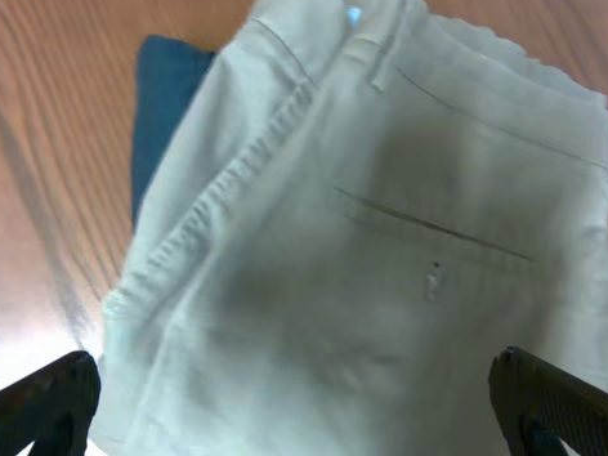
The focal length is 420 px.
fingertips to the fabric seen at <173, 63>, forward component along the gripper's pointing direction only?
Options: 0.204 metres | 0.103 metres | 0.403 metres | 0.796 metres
0.204 metres
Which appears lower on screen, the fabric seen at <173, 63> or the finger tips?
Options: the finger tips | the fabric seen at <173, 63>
the finger tips
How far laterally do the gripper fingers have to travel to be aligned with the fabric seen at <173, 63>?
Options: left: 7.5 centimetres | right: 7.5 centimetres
left: 7.5 centimetres
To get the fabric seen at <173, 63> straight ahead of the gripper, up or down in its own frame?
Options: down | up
up
